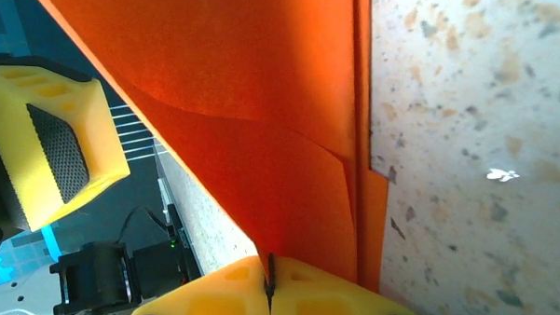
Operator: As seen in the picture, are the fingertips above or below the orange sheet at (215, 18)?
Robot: Below.
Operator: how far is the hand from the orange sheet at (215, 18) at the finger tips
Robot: 6.4 centimetres.
